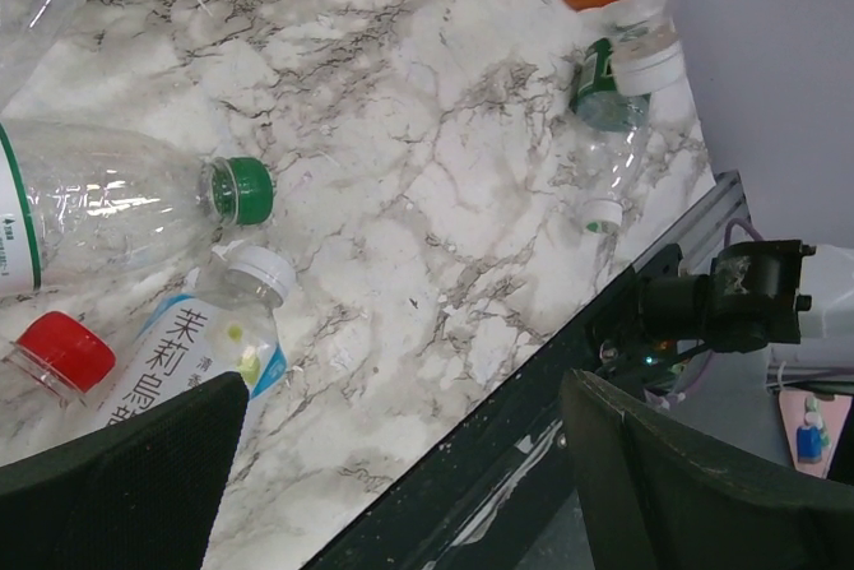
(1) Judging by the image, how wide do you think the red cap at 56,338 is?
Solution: 1.8 centimetres
